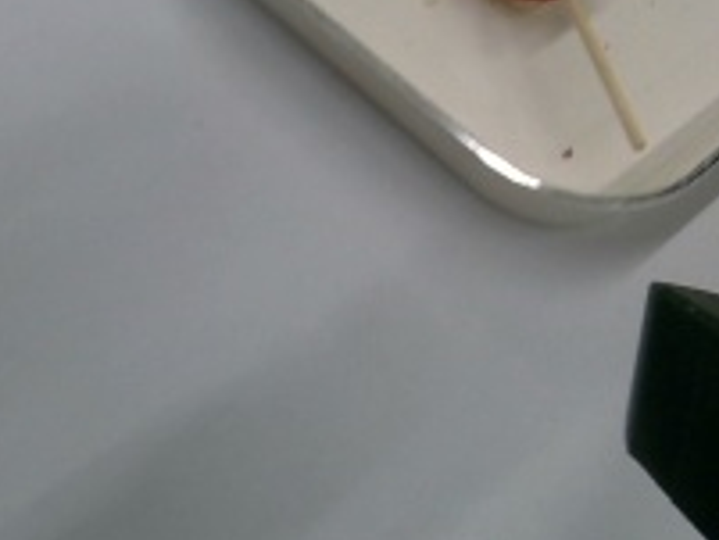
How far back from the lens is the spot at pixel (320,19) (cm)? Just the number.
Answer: 17.4
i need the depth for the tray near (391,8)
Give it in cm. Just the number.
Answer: 20.1
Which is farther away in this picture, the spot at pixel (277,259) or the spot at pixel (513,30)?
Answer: spot at pixel (513,30)
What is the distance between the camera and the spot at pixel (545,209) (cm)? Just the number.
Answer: 16.7
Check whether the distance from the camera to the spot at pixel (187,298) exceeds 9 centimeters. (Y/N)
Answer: Y.
